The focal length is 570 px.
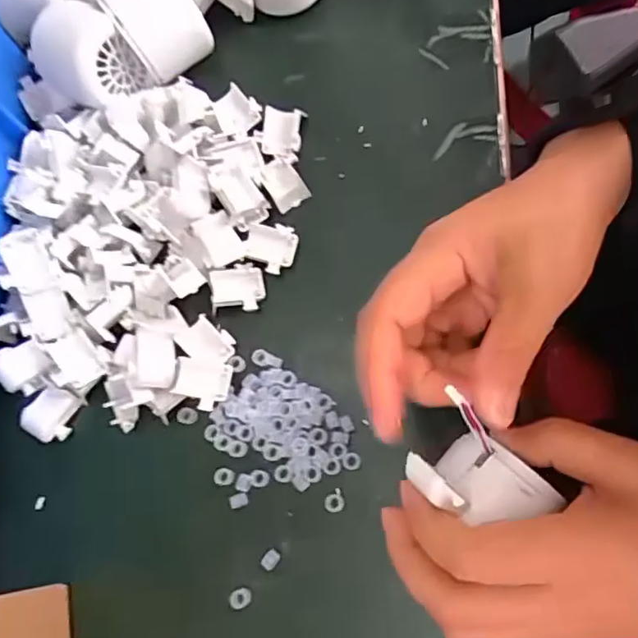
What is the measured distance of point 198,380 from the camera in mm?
320

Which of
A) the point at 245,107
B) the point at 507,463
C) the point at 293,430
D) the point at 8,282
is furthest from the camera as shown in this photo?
the point at 245,107

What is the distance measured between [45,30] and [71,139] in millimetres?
65

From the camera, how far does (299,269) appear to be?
345 mm

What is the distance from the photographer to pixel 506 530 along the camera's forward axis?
20.2 cm

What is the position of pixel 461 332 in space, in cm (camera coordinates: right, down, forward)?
(6.7, 0.7, 25.6)

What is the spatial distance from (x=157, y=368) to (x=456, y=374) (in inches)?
6.78

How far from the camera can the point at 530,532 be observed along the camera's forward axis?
0.199m

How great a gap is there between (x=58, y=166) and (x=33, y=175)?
0.015 metres

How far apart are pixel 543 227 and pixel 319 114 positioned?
0.199 m

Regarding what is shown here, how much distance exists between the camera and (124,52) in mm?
375

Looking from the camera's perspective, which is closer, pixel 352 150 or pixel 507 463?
pixel 507 463

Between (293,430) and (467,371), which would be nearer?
(467,371)

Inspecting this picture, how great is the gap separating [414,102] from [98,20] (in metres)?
0.191

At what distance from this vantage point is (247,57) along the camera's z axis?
39.8 cm

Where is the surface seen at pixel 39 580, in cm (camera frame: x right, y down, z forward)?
(-14.7, 14.2, 32.6)

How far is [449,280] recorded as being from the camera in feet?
0.704

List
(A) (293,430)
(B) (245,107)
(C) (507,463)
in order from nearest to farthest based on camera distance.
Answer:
1. (C) (507,463)
2. (A) (293,430)
3. (B) (245,107)

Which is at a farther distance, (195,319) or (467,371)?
(195,319)

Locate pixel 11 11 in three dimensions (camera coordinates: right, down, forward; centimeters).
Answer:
(-19.4, -19.8, 41.3)

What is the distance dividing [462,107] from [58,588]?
0.357m

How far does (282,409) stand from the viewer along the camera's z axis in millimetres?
315

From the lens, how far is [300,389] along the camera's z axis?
1.036 feet
